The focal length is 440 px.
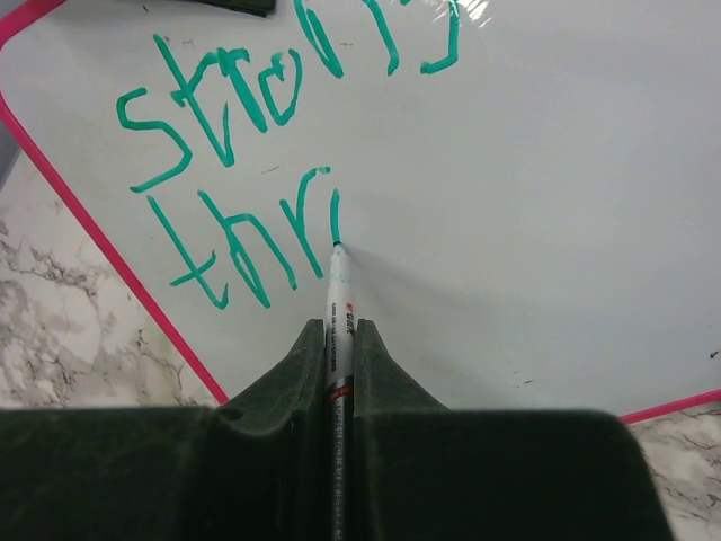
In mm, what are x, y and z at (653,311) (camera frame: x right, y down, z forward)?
(132, 17, 198)

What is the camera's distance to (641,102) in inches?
6.30

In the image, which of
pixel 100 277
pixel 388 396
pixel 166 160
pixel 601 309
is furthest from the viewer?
pixel 100 277

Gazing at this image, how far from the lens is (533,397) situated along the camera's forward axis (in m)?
0.222

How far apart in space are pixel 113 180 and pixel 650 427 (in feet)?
0.977

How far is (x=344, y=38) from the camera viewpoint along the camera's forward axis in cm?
15.3

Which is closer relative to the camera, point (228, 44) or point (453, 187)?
point (228, 44)

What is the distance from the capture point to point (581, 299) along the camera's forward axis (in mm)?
197

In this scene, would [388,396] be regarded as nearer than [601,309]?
Yes

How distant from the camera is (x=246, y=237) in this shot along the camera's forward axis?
0.622 feet

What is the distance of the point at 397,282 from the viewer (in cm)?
19.6

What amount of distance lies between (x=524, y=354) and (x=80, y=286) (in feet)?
1.246

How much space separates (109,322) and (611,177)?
38.3cm

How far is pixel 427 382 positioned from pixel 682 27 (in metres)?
0.173

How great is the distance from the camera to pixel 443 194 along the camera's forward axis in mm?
177

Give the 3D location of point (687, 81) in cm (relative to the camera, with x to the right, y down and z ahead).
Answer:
(11.6, -6.9, 15.7)

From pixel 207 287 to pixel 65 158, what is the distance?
7.7 centimetres

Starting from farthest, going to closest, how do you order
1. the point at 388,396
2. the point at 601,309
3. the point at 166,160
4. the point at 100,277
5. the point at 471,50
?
the point at 100,277 → the point at 601,309 → the point at 166,160 → the point at 471,50 → the point at 388,396

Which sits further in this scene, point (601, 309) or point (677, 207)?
point (601, 309)

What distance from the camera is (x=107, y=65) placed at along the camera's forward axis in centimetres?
16.1

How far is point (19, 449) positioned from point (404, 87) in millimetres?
155

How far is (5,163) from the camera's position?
0.456 m

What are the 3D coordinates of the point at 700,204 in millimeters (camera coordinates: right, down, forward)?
(136, -28, 177)
